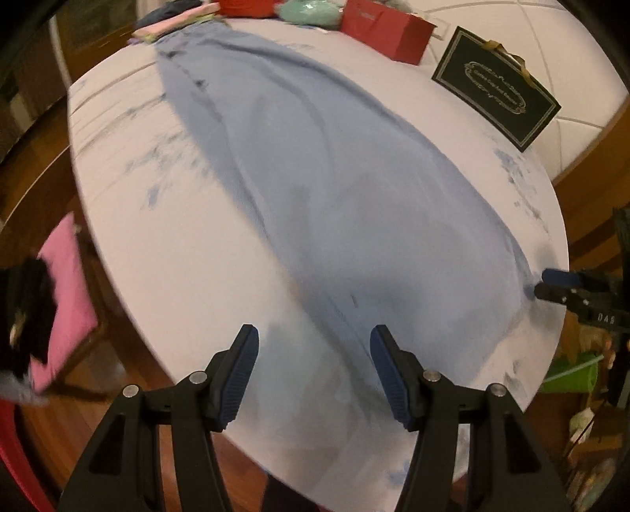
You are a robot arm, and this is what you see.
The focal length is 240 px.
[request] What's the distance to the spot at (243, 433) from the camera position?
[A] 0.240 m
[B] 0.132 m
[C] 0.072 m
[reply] [B] 0.132 m
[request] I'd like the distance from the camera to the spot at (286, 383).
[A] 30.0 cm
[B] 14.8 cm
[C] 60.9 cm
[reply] [B] 14.8 cm
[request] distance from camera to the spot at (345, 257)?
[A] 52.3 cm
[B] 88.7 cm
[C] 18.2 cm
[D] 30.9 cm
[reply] [C] 18.2 cm
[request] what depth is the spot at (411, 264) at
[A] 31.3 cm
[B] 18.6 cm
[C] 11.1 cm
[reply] [B] 18.6 cm
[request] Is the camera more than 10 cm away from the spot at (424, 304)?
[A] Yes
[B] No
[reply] [A] Yes
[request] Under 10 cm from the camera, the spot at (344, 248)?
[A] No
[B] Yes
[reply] [A] No
